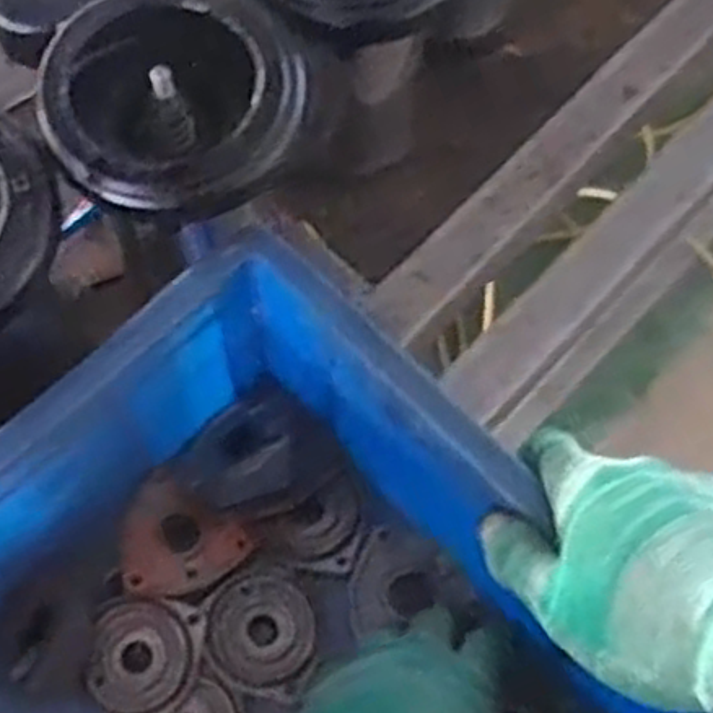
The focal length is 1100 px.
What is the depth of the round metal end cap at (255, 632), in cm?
56.0
